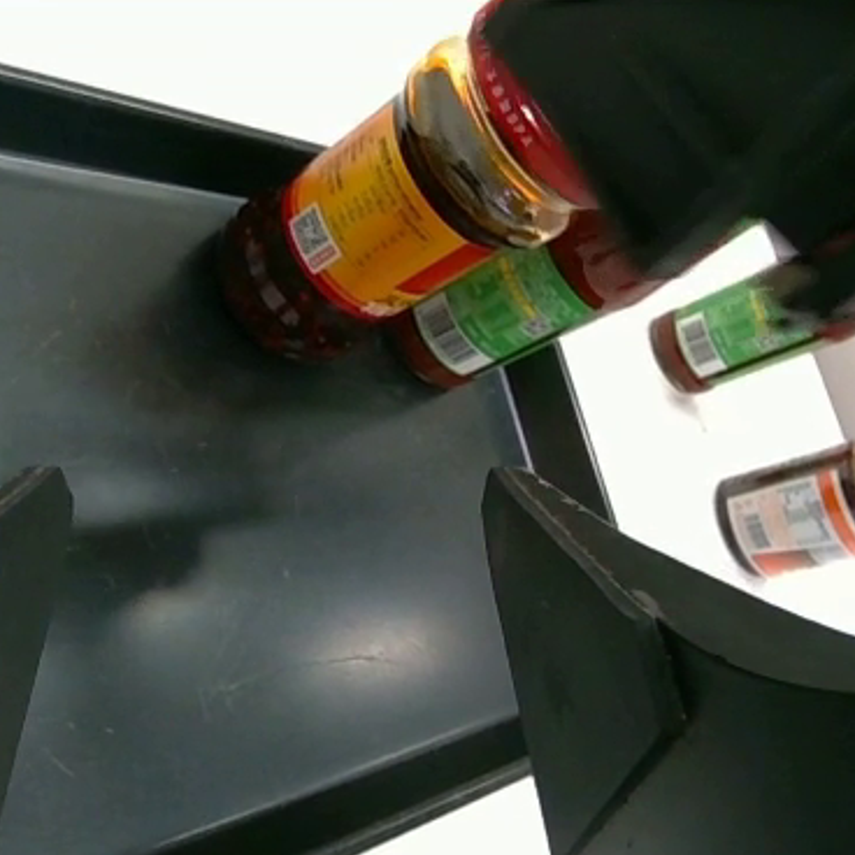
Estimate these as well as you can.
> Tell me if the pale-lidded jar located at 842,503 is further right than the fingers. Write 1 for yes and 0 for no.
1
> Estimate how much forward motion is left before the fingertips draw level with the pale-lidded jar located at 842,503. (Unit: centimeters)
16.3 cm
